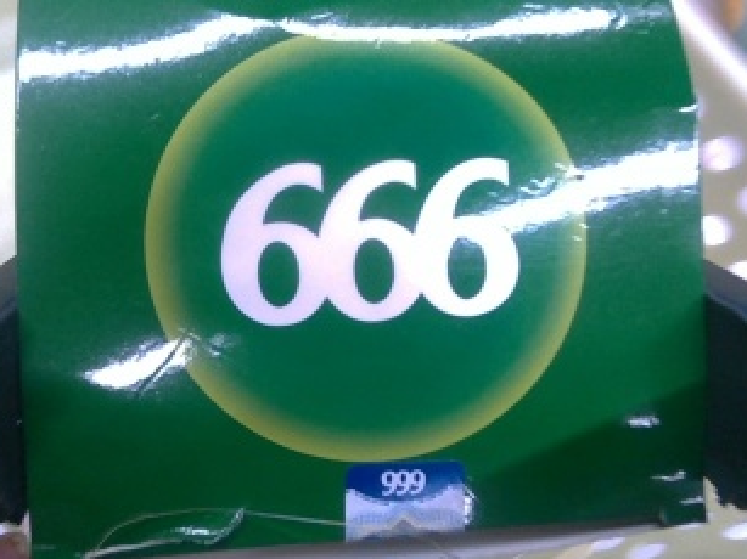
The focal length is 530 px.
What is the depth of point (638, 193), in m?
0.07
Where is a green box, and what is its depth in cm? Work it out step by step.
Pixel: (361, 251)
Opposite edges: (19, 289), (698, 272)
Apparent span = √((698 - 19)² + (289 - 272)²) = 679 px
True span ≈ 8.8 cm
Distance = focal length × true span / apparent span = 530 × 8.8 / 679 = 6.9 cm
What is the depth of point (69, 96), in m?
0.07
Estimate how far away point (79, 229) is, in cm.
6.6
